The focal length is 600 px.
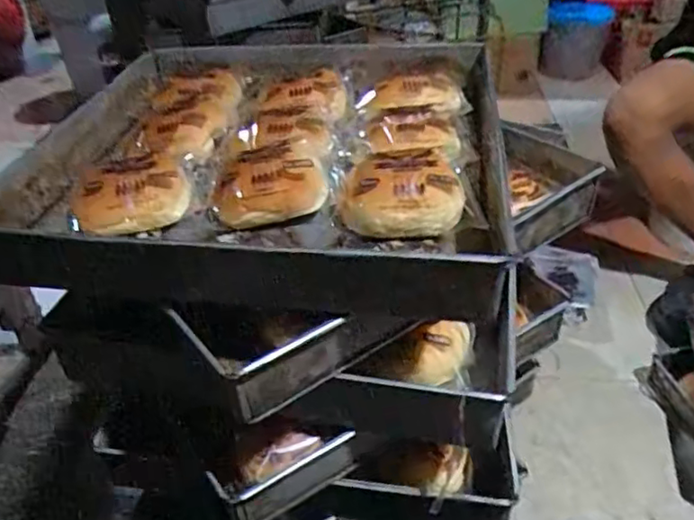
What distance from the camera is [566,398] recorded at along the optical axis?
125.6 centimetres

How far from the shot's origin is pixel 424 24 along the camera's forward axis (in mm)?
2024

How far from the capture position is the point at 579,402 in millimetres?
1239

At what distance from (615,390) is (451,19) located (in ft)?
4.454

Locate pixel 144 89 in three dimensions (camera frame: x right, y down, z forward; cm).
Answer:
(-25.6, -21.6, 74.7)

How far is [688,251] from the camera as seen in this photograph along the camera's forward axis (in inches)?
67.24

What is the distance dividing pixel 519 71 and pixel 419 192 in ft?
7.877

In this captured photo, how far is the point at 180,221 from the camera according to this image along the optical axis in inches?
20.50

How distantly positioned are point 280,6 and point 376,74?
2.816 feet

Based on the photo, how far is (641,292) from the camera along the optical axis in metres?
1.442

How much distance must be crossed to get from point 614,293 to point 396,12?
1.209 m

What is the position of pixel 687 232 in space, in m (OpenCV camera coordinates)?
(0.902, -0.073, 1.674)

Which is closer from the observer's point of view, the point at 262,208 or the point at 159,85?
the point at 262,208

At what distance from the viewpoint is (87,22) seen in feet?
8.422

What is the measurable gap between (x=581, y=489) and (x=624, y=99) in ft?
2.456

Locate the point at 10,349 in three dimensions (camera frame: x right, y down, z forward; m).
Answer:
(-0.817, 0.217, 1.410)

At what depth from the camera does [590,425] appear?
3.909 feet

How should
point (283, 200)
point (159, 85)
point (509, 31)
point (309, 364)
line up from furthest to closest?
point (509, 31) > point (159, 85) > point (283, 200) > point (309, 364)

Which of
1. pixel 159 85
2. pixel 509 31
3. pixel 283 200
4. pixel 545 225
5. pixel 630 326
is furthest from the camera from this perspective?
pixel 509 31

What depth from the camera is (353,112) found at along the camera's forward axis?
66.0cm

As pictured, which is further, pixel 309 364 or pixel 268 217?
pixel 268 217

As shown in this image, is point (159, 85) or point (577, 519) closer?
point (159, 85)

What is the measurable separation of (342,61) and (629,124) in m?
0.834
